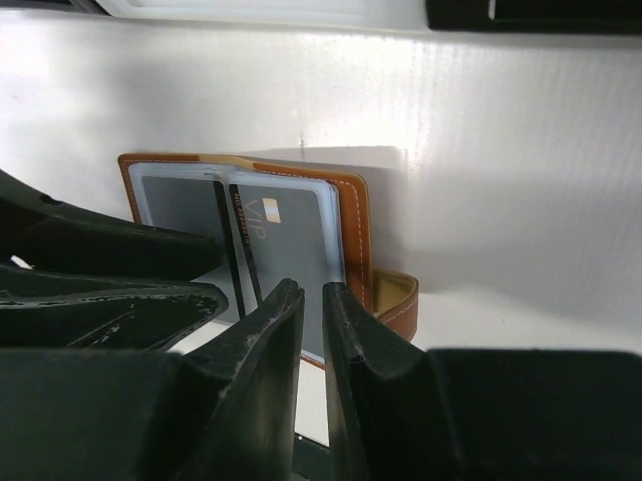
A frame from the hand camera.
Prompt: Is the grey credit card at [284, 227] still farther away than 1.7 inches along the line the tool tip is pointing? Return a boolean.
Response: false

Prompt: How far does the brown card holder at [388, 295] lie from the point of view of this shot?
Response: Roughly 6 inches.

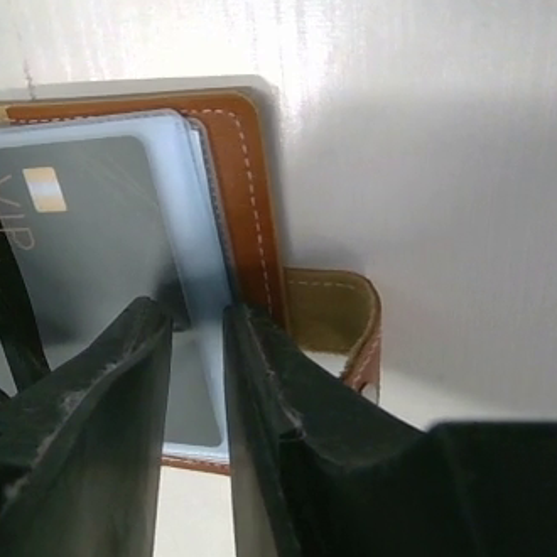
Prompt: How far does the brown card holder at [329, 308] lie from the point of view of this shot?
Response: Roughly 6 inches.

